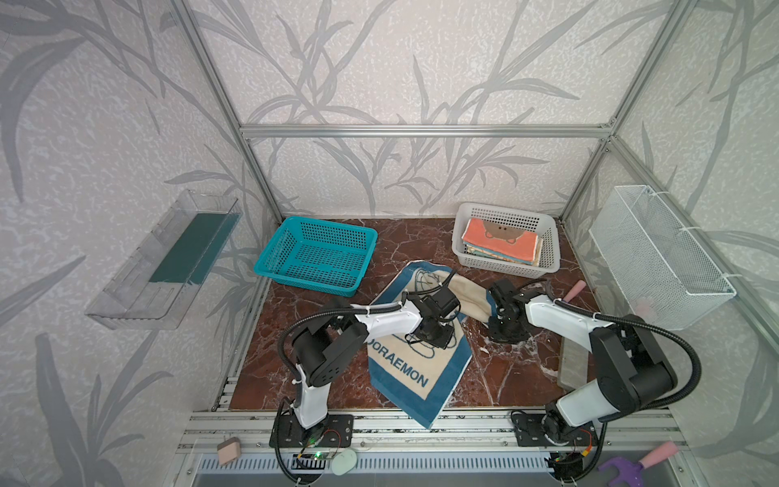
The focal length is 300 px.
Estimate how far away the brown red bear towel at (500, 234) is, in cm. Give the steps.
True size: about 28.0 cm
Edges: (462, 222), (537, 246)
Size in the image = sqrt((537 - 462)^2 + (246 - 222)^2) = 79 px
Depth = focal length * true size / size in the image = 300 * 28.0 / 79 = 106.3 cm
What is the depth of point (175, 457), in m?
0.730
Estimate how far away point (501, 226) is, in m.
1.147
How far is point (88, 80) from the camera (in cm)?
53.6
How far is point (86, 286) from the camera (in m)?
0.532
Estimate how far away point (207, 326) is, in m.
0.853
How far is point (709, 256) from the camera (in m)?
0.650
